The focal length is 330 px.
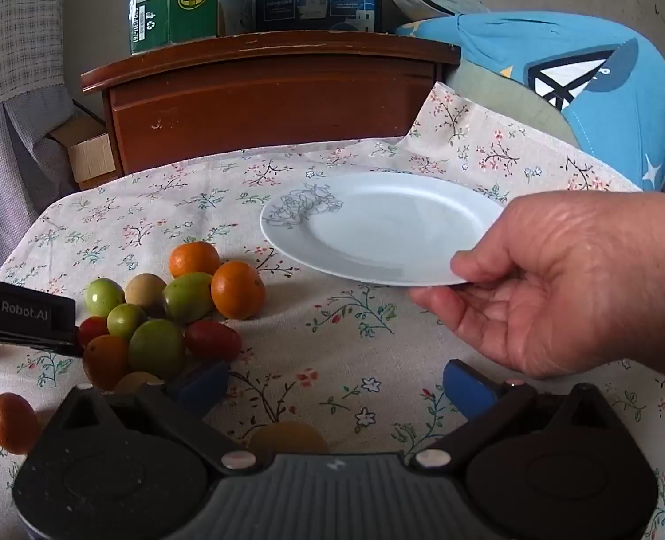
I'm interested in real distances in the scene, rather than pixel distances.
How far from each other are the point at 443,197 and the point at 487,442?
0.273 m

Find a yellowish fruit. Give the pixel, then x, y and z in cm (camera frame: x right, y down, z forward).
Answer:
[289, 436], at (-1.5, 5.9, 10.5)

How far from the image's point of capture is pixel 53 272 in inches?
8.76

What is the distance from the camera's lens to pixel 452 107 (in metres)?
0.358

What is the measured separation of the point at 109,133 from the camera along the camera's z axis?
0.335 meters

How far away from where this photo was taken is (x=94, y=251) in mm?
248

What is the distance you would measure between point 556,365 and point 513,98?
1.013 ft

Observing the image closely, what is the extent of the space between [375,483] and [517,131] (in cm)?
34.6

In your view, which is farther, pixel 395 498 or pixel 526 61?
pixel 526 61

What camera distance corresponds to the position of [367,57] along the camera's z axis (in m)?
0.356

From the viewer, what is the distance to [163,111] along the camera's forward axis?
0.337 m

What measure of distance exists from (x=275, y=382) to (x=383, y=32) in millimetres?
644

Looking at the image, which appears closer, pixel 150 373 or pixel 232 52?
pixel 150 373

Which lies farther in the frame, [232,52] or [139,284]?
[232,52]

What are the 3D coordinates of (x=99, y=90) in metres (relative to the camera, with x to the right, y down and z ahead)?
(-0.285, -0.225, 0.286)

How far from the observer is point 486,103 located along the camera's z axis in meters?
0.335

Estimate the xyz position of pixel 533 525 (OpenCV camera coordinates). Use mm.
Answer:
(31, 39, 33)

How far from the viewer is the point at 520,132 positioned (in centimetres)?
27.6
